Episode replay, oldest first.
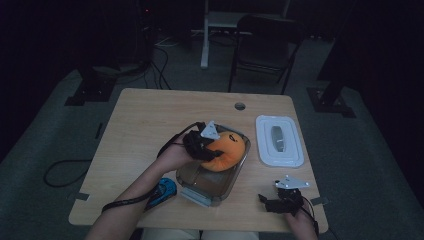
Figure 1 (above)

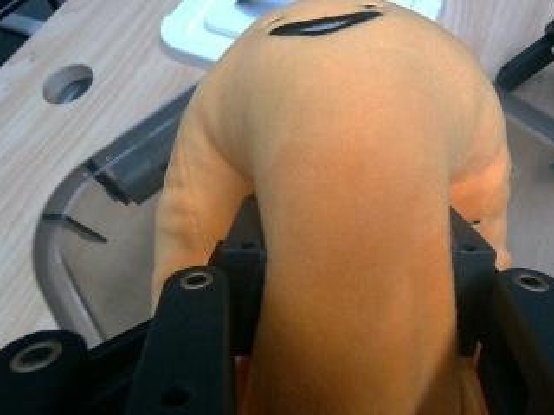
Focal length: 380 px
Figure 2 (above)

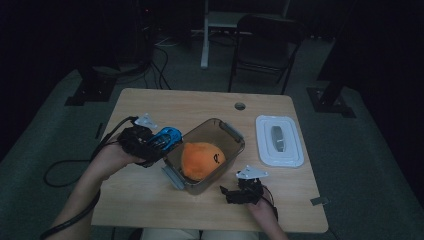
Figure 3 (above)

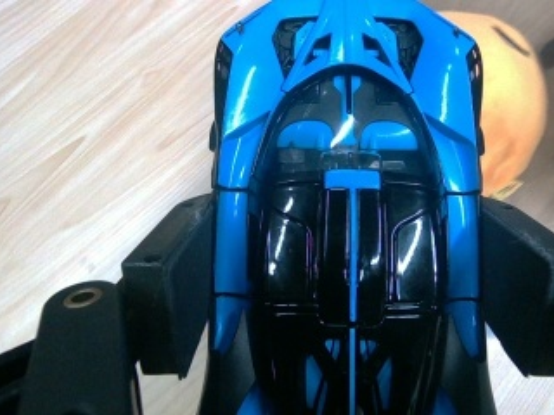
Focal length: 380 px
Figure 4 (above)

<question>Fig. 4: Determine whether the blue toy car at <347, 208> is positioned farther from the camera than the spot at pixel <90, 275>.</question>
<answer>No.</answer>
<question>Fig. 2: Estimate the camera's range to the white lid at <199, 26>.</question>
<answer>368 millimeters.</answer>
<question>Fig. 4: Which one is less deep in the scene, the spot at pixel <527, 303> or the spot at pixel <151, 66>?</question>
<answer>The spot at pixel <527, 303>.</answer>
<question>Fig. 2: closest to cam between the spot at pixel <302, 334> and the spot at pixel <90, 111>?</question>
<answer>The spot at pixel <302, 334>.</answer>
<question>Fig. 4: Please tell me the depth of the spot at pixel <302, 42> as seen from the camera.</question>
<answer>92 millimeters.</answer>
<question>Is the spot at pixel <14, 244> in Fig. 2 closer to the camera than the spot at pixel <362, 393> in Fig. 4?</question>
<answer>No.</answer>
